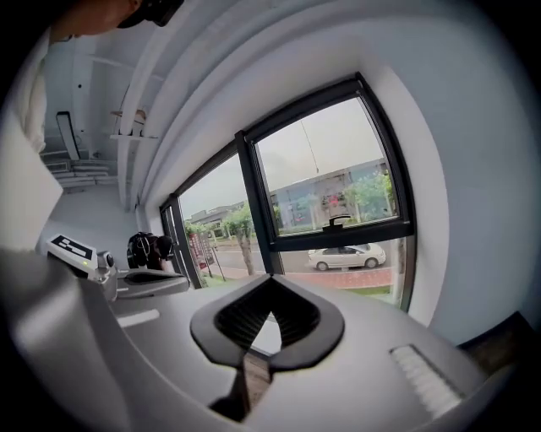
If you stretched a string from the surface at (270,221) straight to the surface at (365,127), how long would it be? About 0.814 meters.
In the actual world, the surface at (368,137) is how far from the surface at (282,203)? ~0.645 meters
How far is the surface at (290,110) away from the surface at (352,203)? Roughly 0.703 meters.
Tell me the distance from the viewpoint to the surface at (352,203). It's 0.633 meters away.
